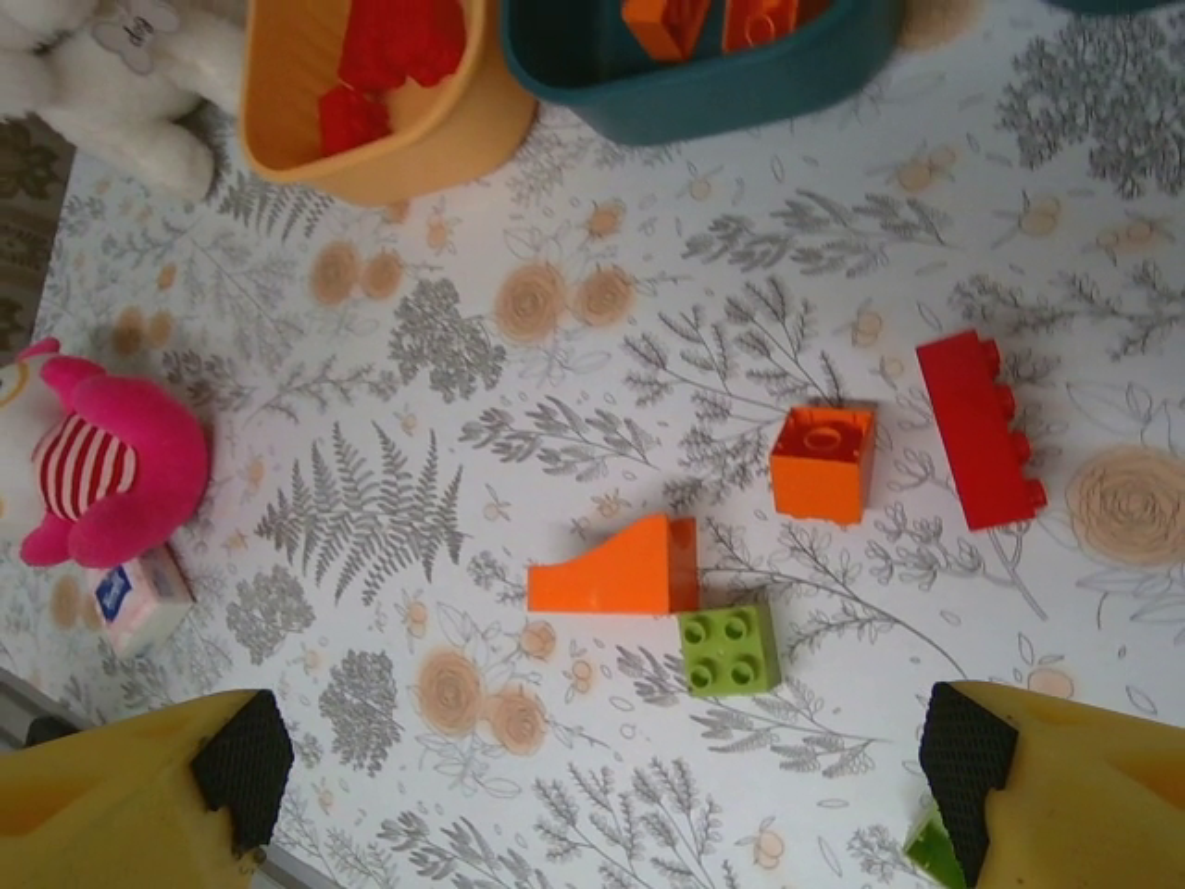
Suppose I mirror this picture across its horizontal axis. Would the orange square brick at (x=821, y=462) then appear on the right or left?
right

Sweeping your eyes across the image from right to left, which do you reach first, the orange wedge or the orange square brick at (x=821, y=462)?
the orange square brick

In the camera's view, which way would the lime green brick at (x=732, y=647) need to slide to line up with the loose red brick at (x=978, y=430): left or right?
right

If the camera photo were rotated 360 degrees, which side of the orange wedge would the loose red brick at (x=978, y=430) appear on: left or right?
right

